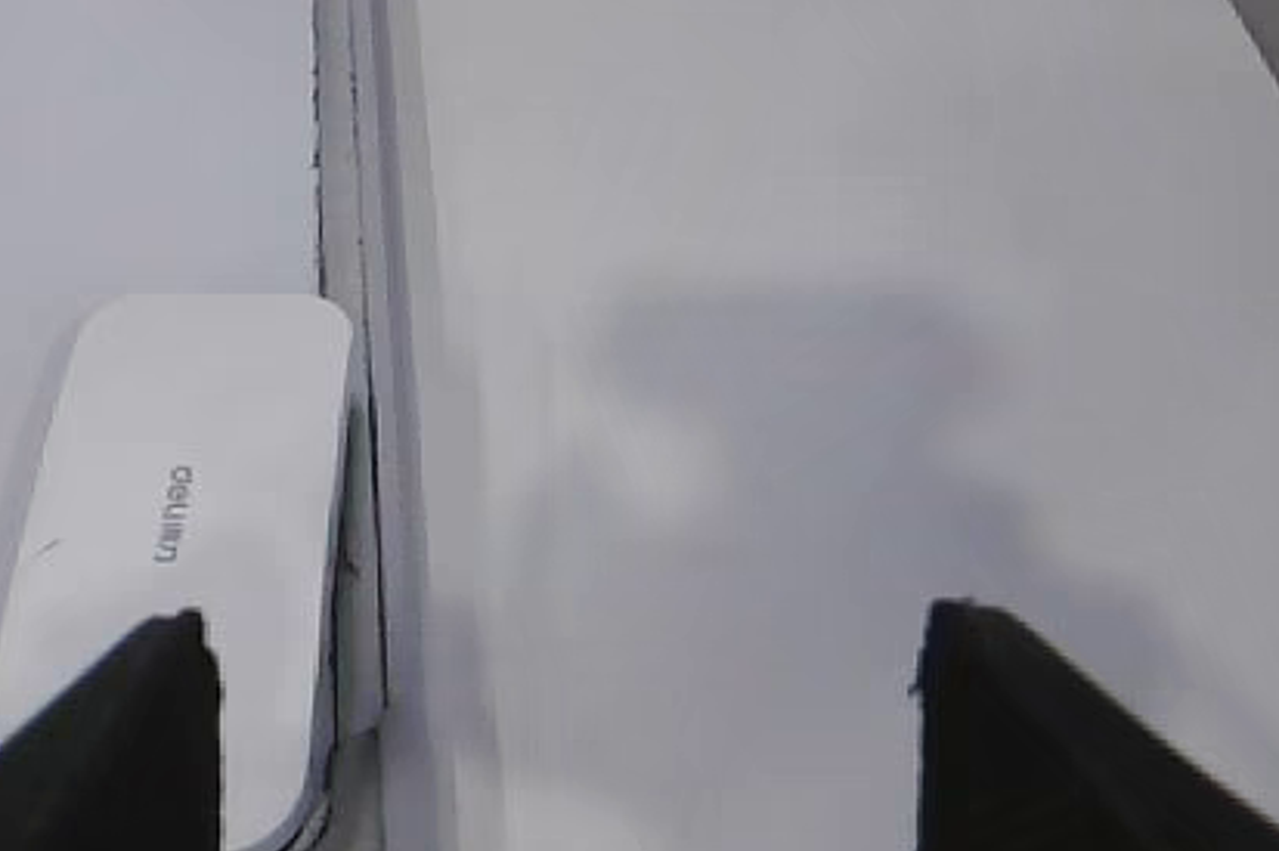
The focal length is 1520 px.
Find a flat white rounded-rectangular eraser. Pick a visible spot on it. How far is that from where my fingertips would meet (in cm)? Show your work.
Where the fingertips would meet: pixel (565, 704), depth ≈ 12.1 cm
Flat white rounded-rectangular eraser: pixel (184, 552), depth ≈ 31.7 cm
Ahead = object depth − fingertip depth = 31.7 − 12.1 = 19.6 cm
Right of the fingertips ≈ -8.1 cm
Down from the fingertips ≈ 0.9 cm
Distance = √(ahead² + right² + down²) = √(19.6² + (-8.1)² + 0.9²) = 21.2 cm
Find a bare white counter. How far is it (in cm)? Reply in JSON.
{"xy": [822, 162], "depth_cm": 43.8}
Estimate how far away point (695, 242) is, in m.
0.418
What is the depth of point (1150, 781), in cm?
9.0
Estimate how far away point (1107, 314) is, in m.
0.407
